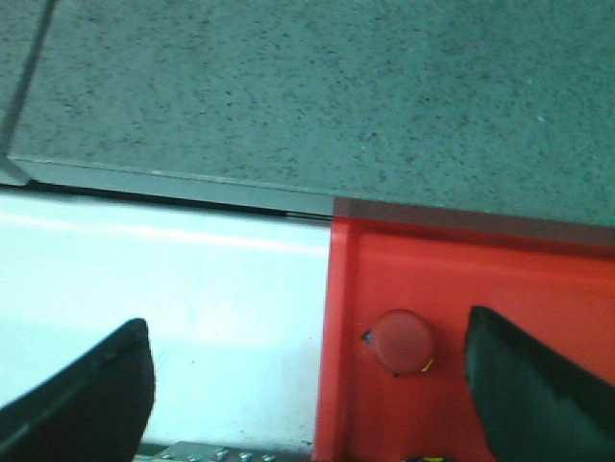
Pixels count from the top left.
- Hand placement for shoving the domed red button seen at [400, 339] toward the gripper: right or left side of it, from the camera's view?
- right
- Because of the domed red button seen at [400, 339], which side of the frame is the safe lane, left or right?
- left
